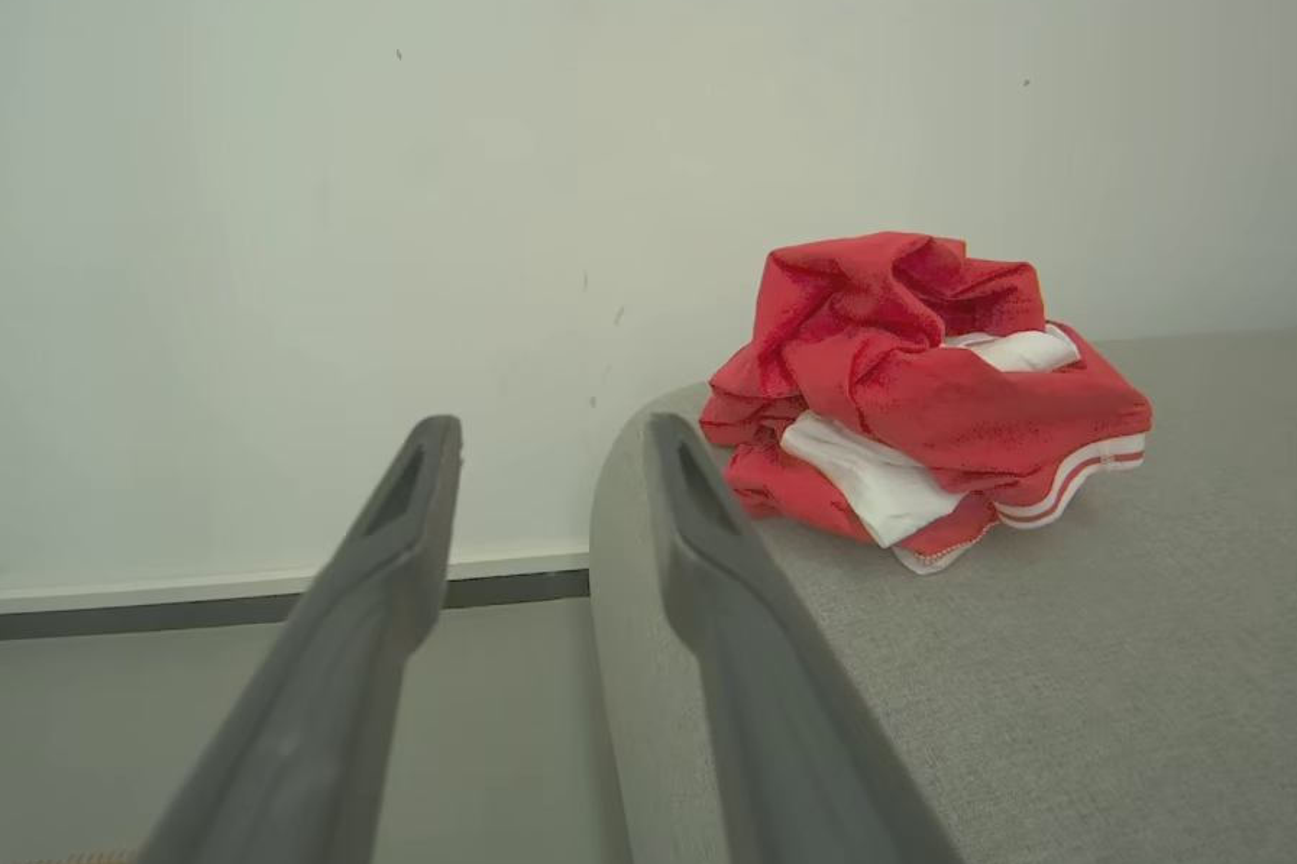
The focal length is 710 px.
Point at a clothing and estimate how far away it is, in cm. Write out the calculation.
Pixel: (911, 391)
Opposite edges: (751, 341), (1119, 471)
Apparent size = sqrt((1119 - 751)^2 + (471 - 341)^2) = 390 px
Actual size: about 18.0 cm
Depth = focal length * actual size / apparent size = 710 * 18.0 / 390 = 32.8 cm
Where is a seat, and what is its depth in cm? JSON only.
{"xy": [1173, 682], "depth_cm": 26.2}
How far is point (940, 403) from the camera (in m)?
0.304
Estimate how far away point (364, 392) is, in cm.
70.4
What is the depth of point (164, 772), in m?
0.641
